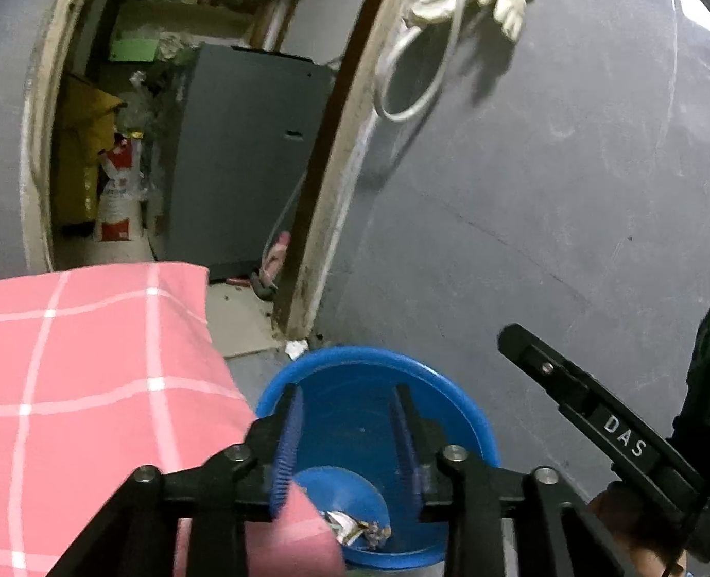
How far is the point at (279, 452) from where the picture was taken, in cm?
approximately 7.6 centimetres

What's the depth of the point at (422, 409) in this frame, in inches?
approximately 15.6 inches

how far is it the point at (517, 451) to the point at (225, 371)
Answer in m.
approximately 0.653 metres

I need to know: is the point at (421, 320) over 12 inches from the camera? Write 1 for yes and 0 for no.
1

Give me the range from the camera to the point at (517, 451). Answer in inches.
approximately 22.3 inches

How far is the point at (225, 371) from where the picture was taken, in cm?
approximately 21.1 centimetres

